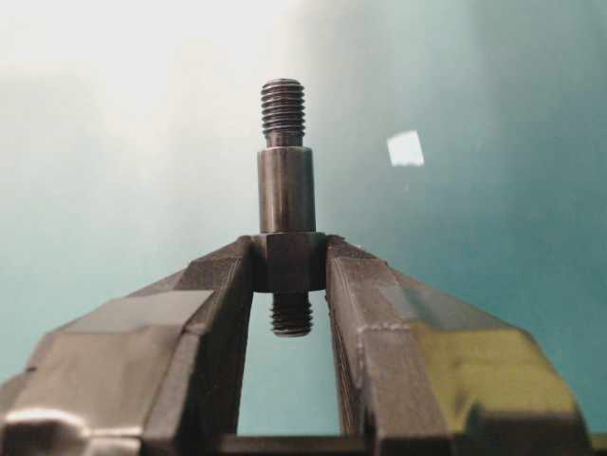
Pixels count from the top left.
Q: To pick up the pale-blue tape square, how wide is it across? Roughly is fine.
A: About 12 mm
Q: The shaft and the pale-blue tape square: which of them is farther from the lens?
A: The pale-blue tape square
